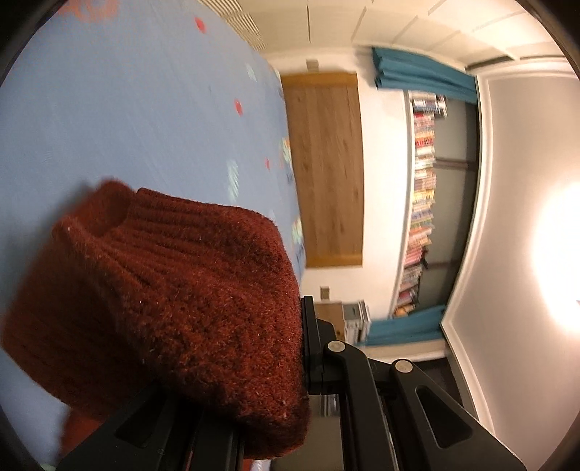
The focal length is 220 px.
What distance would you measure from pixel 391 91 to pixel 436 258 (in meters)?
1.664

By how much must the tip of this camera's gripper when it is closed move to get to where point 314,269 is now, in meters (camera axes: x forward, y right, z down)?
(1.820, 0.202, 0.186)

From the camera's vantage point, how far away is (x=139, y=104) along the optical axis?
0.176 meters

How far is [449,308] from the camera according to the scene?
205.4 centimetres

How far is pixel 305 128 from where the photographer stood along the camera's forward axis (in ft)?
4.510

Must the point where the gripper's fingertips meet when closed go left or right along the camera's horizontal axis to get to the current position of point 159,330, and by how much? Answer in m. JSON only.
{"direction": "left", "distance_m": 0.039}

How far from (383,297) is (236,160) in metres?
2.068

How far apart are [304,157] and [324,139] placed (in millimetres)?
193

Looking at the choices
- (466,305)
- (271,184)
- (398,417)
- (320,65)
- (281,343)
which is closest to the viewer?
(398,417)

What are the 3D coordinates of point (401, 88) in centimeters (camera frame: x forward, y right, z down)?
(112.5, 76.4, -108.4)

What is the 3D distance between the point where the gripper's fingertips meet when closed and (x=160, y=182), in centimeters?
22.8

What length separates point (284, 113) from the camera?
109.4 centimetres

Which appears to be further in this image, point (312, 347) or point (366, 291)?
point (366, 291)

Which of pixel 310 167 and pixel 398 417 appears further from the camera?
pixel 310 167

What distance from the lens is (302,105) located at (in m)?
1.300

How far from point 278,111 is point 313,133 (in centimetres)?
50.5

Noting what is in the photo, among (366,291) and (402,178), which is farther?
(366,291)

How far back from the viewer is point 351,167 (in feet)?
4.879

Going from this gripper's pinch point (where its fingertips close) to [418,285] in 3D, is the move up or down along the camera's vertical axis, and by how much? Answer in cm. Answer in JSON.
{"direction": "down", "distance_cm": 40.8}

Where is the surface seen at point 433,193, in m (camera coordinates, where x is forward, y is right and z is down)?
(1.607, 1.224, -0.438)

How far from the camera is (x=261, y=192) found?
698 millimetres

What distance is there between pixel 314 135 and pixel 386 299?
171.3cm

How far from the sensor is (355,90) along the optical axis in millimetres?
1208

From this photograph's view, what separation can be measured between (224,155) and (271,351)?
1.445 ft

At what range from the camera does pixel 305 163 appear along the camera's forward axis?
1.502 meters

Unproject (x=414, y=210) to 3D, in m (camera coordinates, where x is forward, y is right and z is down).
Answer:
(1.693, 1.056, -0.289)

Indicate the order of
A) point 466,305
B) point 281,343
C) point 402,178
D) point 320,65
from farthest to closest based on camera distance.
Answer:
point 466,305
point 402,178
point 320,65
point 281,343
